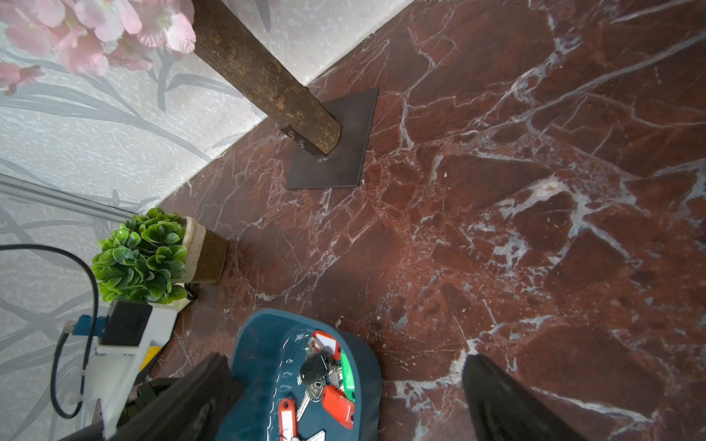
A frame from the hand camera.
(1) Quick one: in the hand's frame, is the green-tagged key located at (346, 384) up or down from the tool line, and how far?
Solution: The up/down offset of the green-tagged key located at (346, 384) from the tool axis, in the tool frame, is 165 millimeters down.
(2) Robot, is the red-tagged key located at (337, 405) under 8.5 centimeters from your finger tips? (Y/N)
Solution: N
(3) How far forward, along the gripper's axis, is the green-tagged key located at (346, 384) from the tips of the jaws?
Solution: The green-tagged key located at (346, 384) is 95 millimeters ahead.
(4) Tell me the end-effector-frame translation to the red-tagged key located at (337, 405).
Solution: Measured from the fingertips in the gripper frame, the red-tagged key located at (337, 405) lies 10 millimeters left, 184 millimeters down and 88 millimeters forward.
